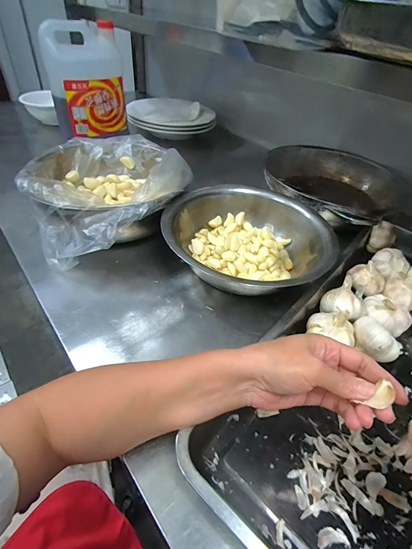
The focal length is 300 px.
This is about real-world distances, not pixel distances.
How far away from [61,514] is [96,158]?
0.656 meters

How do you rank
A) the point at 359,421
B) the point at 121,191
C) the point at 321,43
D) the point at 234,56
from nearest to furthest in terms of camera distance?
the point at 359,421 < the point at 321,43 < the point at 121,191 < the point at 234,56

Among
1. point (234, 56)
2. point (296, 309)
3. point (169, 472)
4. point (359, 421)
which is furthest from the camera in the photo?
point (234, 56)

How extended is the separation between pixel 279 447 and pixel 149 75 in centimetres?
160.7

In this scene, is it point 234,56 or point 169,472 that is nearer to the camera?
point 169,472

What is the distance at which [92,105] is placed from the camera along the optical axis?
77.1 centimetres

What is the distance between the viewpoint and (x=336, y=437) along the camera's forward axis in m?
0.333

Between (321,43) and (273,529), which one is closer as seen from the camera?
(273,529)

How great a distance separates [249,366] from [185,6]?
1.746 m

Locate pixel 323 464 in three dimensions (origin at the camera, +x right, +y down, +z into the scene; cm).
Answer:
(12.3, 19.9, 31.0)

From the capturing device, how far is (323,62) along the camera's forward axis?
3.396 feet

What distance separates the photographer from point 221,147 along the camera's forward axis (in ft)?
3.650

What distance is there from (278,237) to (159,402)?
39.1 cm

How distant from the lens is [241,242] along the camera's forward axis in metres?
0.543

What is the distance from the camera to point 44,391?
29.8cm

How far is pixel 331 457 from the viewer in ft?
1.033

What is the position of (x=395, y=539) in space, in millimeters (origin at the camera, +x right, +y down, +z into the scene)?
(175, 245, 274)

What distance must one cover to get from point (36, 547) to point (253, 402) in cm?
46.3

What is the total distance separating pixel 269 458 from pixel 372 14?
531 millimetres

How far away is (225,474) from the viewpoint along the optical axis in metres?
0.297

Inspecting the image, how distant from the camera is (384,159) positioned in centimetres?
101.0

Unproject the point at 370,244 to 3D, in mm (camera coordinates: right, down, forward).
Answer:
(313, -58, 566)

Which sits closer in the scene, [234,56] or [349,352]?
[349,352]
